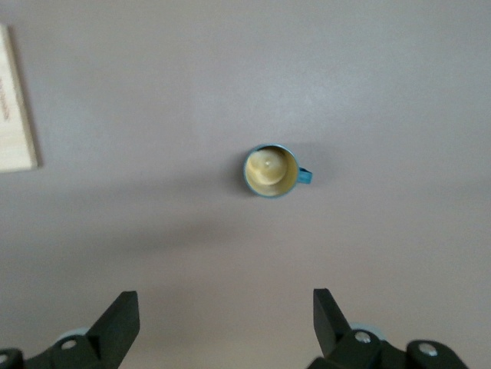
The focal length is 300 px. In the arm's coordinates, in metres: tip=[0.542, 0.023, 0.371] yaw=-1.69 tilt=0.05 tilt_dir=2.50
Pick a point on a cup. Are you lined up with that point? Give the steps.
Cup: at (270, 171)
Spot straight below the gripper: (244, 184)
Error right in the image ~ 0.047 m
Error up in the image ~ 0.024 m
Image right, in the arm's axes = (cos(yaw), sin(yaw)) = (cos(-1.69), sin(-1.69)) = (-0.119, -0.993)
Image up, in the arm's axes = (-sin(yaw), cos(yaw)) = (0.993, -0.119)
Move = error right * image right + error up * image up = 0.047 * (-0.119, -0.993) + 0.024 * (0.993, -0.119) = (0.018, -0.050) m
Goal = tip + move = (0.542, 0.023) + (0.018, -0.050) = (0.560, -0.027) m
Distance to move = sqrt(0.018**2 + (-0.050)**2) = 0.053 m
Lined up (within 0.02 m)? 0.053 >= 0.02, so no
